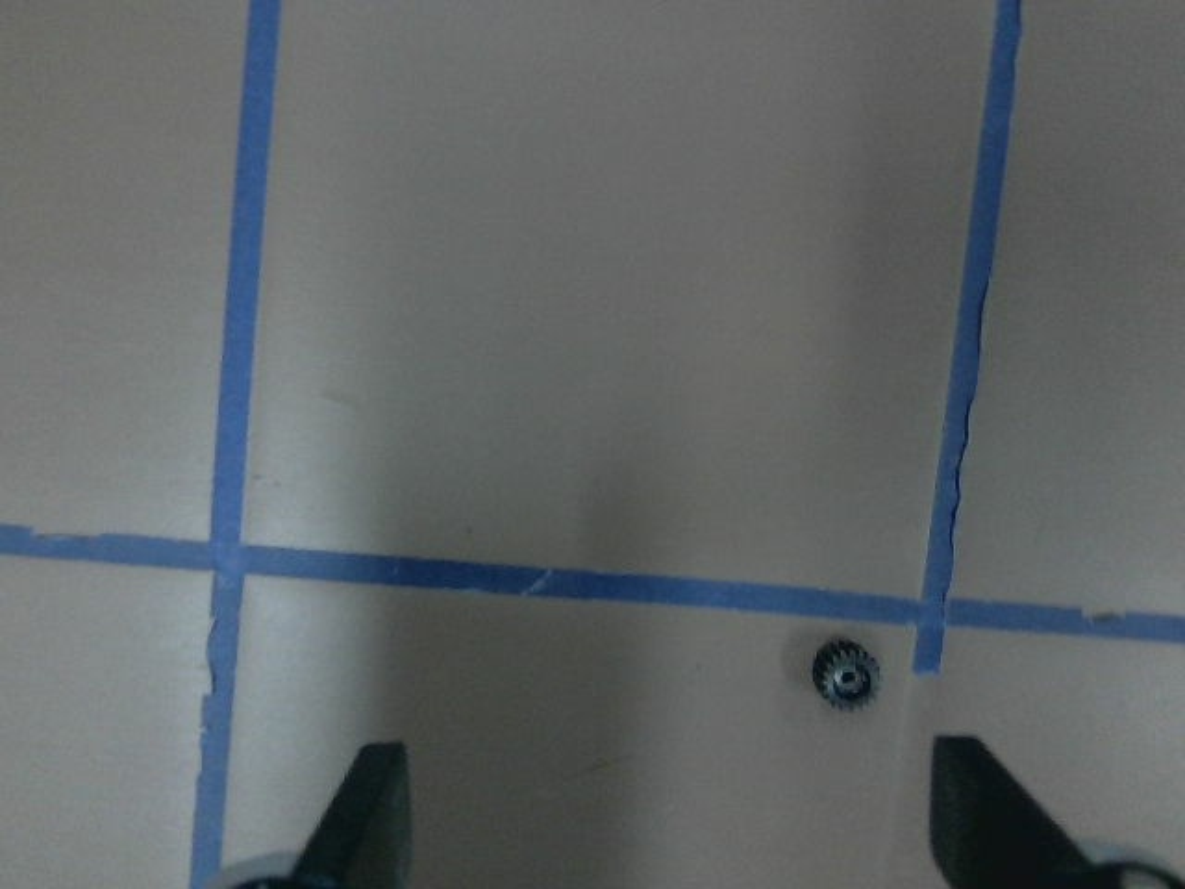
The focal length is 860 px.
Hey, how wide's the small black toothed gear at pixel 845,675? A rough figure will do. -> 3 cm
